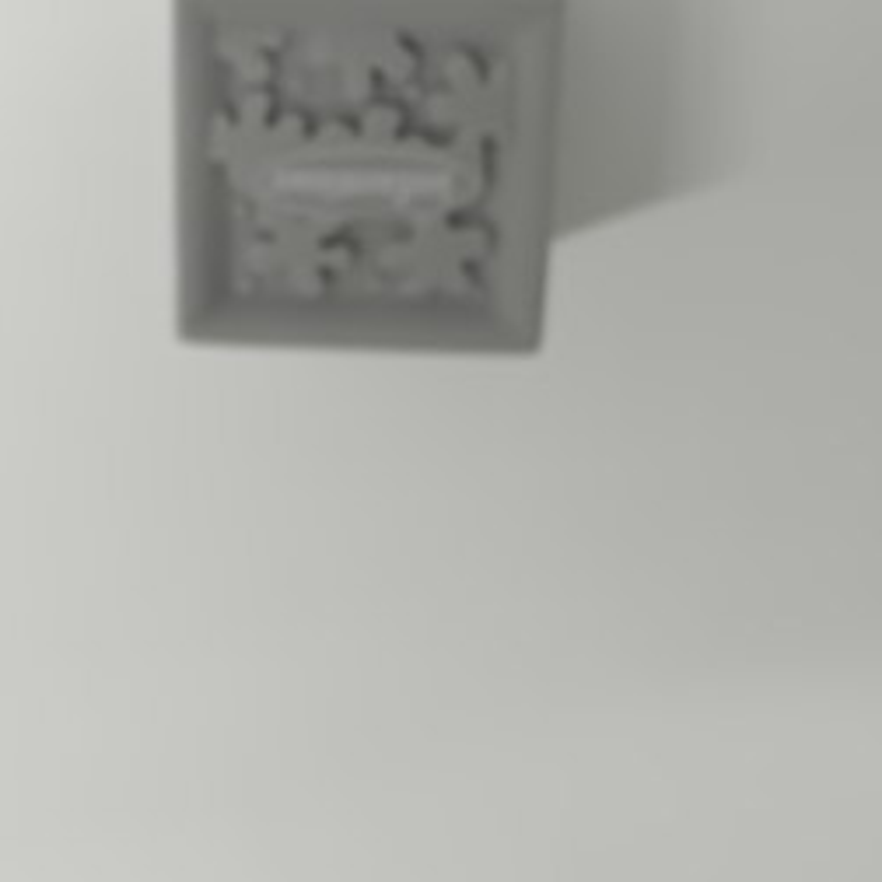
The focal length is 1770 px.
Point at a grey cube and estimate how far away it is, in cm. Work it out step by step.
Position in the image: (369, 85)
Edge pixels: (179, 138), (550, 152)
Span in pixels = √((550 − 179)² + (152 − 138)²) = 371 px
True span ≈ 5.3 cm
Depth = focal length × true span ÷ span in pixels = 1770 × 5.3 ÷ 371 = 25.3 cm
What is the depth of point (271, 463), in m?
0.321
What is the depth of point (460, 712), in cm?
33.6
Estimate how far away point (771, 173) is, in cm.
30.5
